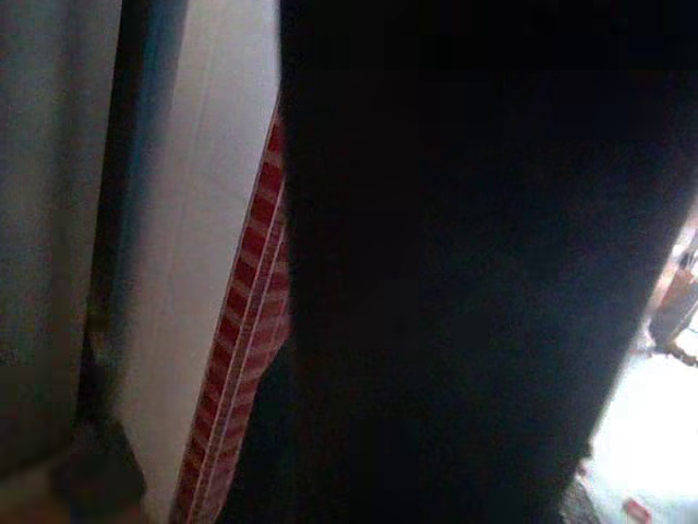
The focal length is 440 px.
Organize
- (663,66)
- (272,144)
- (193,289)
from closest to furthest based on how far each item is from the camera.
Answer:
(663,66)
(272,144)
(193,289)

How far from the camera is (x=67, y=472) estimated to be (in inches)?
35.35

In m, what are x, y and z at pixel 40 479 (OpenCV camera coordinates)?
(-0.597, 0.427, 0.875)

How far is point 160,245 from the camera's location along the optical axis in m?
0.813

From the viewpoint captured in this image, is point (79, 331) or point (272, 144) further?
point (79, 331)

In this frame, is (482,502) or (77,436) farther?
(77,436)

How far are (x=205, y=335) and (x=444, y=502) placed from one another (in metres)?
0.723

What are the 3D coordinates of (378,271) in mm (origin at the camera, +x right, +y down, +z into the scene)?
(4, 1, 52)

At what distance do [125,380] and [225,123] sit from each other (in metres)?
0.609

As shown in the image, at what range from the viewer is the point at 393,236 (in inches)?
1.97

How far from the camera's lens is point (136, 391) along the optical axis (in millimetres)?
916

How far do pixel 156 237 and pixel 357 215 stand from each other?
2.787 feet

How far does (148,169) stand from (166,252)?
16.1 cm

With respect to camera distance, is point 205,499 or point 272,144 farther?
point 205,499

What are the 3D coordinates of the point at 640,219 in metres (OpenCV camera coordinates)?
(0.034, -0.005, 0.051)

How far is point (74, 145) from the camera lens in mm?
673

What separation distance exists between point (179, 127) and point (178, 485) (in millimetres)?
638

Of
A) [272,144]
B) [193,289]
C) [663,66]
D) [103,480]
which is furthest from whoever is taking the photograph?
[103,480]

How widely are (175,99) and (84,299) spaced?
384 mm

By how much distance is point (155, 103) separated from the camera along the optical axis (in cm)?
78.9

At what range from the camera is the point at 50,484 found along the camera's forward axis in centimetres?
88.3

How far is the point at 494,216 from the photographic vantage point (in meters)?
0.050

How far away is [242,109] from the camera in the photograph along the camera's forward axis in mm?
634
